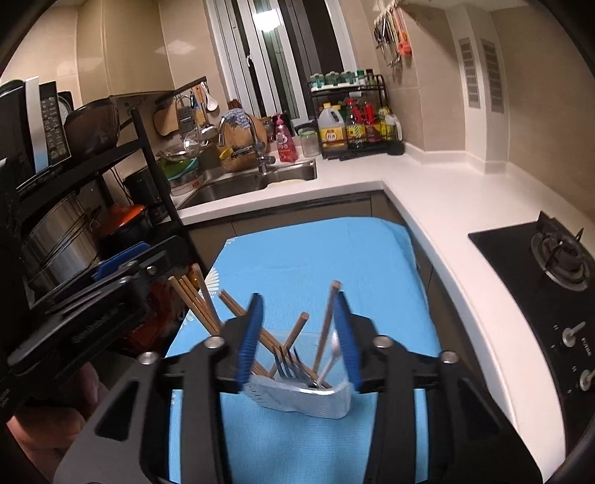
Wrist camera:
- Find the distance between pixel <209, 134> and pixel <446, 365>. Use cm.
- Roughly 135.9 centimeters
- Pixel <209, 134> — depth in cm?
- Roughly 111.6 centimeters
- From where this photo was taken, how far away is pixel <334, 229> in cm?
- Roughly 59.3 centimeters
